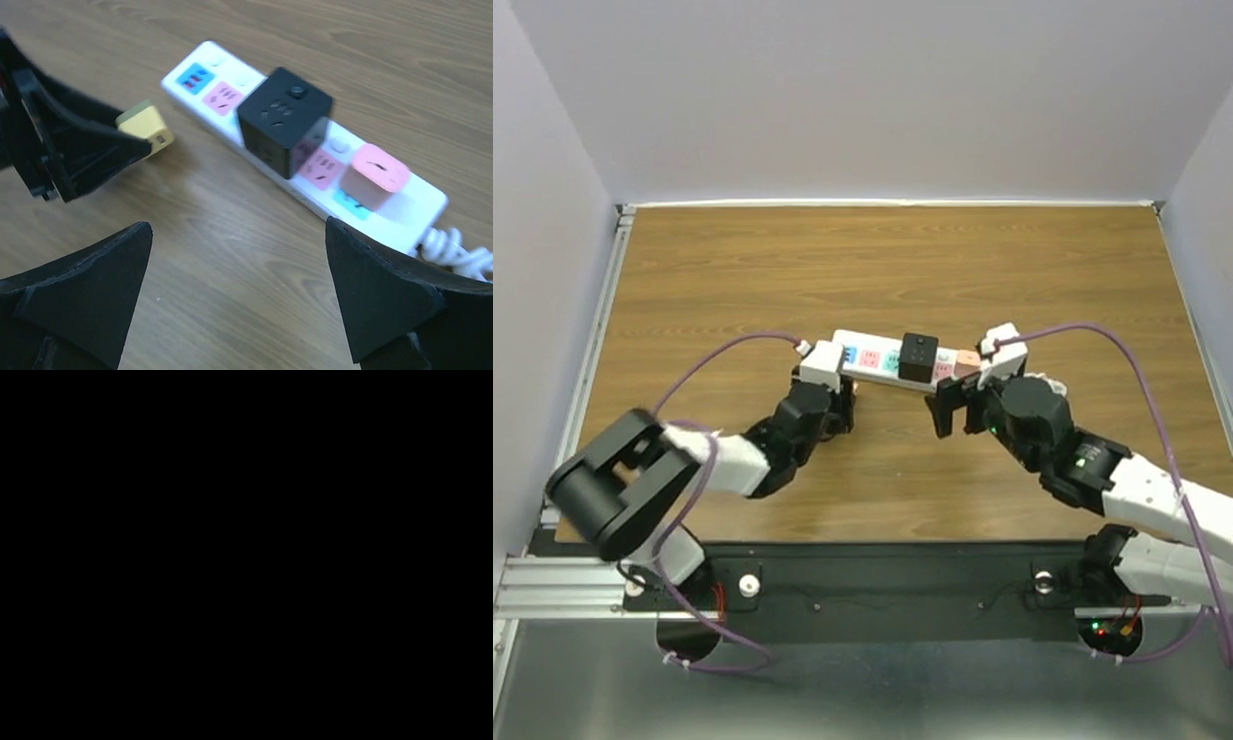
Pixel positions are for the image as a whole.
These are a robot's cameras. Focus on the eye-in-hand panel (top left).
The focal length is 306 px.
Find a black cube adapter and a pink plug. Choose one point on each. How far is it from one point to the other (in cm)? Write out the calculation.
Black cube adapter: pixel (284, 116), depth ~ 23.3 cm
Pink plug: pixel (373, 173), depth ~ 22.6 cm
Difference in the image plane ~ 7.9 cm
Depth difference = 23.3 - 22.6 = 0.7 cm
Distance = sqrt(difference in the image plane**2 + depth difference**2) = sqrt(7.9**2 + 0.7**2) = 7.9 cm
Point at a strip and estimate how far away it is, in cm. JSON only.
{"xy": [420, 203], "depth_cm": 25.6}
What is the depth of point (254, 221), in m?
0.298
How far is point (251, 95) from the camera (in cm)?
24.3
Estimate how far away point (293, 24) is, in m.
0.383
